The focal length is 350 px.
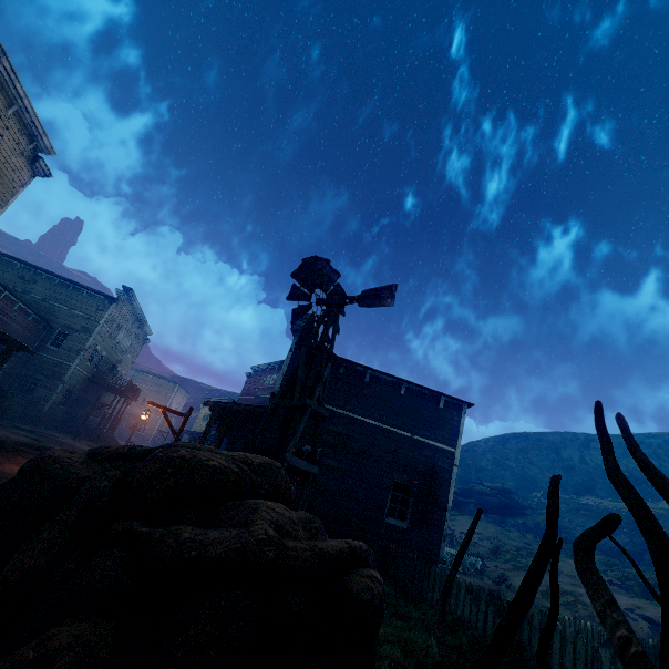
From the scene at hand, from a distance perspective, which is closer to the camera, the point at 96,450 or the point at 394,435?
the point at 96,450

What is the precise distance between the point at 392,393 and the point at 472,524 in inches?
531

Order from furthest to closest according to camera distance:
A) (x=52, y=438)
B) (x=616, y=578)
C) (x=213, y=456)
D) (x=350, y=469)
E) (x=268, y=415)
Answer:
(x=616, y=578)
(x=52, y=438)
(x=350, y=469)
(x=268, y=415)
(x=213, y=456)

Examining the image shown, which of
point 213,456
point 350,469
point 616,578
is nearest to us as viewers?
point 213,456

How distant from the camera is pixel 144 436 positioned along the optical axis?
2290 inches

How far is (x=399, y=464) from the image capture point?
46.1 feet

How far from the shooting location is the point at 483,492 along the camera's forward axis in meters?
47.0

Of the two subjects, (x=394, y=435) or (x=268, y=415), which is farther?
(x=394, y=435)

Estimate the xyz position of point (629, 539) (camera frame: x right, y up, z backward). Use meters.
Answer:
(31.40, -21.84, -37.18)

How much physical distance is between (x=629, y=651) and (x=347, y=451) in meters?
13.8

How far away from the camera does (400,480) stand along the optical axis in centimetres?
1379

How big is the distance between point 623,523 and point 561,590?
25.3 m

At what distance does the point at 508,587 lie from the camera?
22.5 m

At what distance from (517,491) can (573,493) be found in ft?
24.9

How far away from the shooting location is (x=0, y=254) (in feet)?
94.2

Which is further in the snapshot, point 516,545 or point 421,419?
point 516,545

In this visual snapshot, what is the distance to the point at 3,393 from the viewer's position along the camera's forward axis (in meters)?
23.6

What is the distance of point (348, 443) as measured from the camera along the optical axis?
14.0m

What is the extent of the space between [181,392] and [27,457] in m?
55.4

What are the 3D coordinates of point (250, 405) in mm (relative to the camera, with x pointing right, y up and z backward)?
(-3294, -2820, -14000)

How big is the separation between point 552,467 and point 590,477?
5.92m

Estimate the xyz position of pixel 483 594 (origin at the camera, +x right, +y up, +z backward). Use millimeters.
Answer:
(3649, -6354, -8577)

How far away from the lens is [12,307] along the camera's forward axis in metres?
23.2
